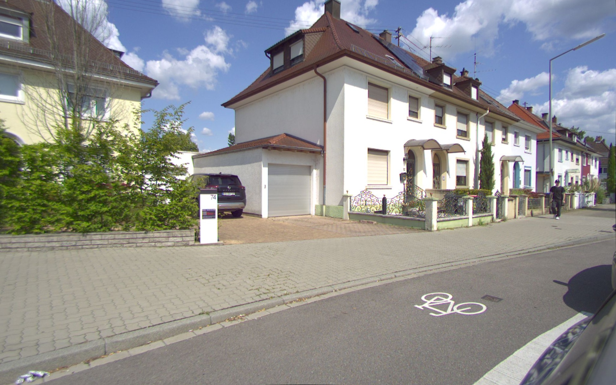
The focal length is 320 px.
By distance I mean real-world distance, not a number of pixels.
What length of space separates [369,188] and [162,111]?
30.2 feet

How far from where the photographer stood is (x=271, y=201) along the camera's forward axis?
12.9 meters

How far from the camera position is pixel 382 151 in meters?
14.7

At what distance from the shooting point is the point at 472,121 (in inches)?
791

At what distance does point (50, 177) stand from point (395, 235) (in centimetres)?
813

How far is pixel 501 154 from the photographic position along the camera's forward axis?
76.2 feet

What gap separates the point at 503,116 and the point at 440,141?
882 centimetres

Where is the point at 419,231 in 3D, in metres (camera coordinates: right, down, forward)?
(3.53, 1.25, 9.74)

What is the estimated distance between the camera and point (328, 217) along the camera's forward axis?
1317 cm

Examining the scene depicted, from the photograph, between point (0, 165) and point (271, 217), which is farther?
point (271, 217)

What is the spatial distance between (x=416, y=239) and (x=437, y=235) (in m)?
1.04

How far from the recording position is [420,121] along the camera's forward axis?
1639 centimetres

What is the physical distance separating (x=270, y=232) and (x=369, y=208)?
19.8 feet

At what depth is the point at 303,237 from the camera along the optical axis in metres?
8.27

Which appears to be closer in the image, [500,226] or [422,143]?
[500,226]

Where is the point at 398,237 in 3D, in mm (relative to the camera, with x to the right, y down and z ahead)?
(2545, 1262, 8582)

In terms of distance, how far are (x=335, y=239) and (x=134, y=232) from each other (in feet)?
15.0

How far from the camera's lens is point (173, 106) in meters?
6.76

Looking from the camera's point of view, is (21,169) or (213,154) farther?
(213,154)

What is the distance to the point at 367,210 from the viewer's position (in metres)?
12.8

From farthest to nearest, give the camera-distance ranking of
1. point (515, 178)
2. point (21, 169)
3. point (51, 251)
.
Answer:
1. point (515, 178)
2. point (21, 169)
3. point (51, 251)

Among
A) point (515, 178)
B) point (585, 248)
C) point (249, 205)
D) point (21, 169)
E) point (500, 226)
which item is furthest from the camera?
point (515, 178)

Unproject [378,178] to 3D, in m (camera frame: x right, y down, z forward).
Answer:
(3.42, -0.45, 14.51)
